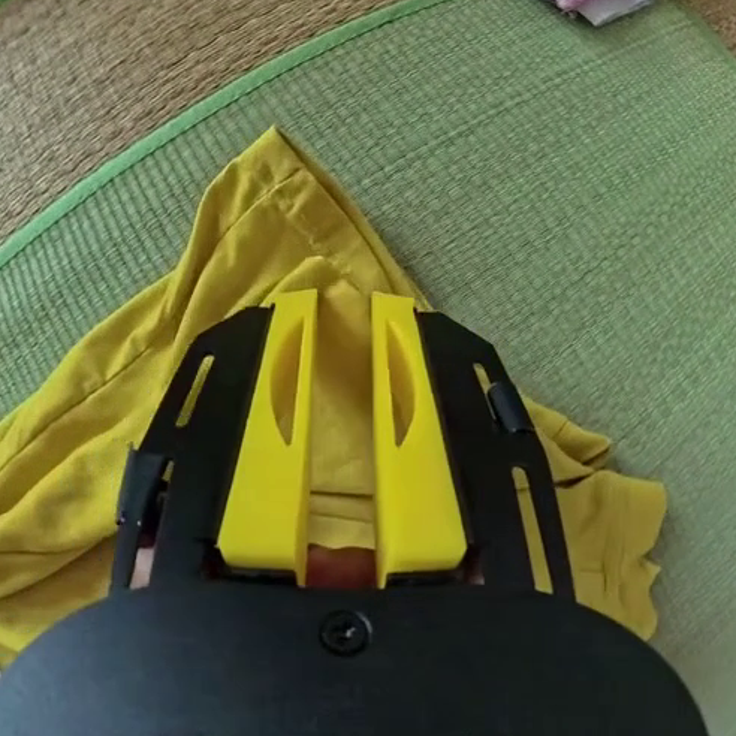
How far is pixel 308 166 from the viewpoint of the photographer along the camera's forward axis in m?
0.201

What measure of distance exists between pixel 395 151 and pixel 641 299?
0.606 ft

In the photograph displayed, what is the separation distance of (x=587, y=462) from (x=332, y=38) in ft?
1.033

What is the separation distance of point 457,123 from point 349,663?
275 mm

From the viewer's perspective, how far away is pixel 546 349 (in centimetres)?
23.4

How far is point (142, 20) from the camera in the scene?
8.74 inches

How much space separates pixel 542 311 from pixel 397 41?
8.17 inches

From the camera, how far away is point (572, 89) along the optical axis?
0.770 ft

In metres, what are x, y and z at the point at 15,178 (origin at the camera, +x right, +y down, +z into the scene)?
(-0.259, -0.129, 0.219)

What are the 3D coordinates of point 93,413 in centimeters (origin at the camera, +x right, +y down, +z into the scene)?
(-14.7, 2.9, 19.7)

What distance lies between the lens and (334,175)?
0.228m

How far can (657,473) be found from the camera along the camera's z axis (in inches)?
9.26

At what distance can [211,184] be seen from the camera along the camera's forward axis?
0.652ft

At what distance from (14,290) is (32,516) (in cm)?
14.6

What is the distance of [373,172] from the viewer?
0.231 meters

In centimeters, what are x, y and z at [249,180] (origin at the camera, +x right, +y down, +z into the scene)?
(-6.2, -9.7, 19.9)

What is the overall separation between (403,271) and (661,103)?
258mm

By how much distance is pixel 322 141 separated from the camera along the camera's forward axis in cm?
22.8
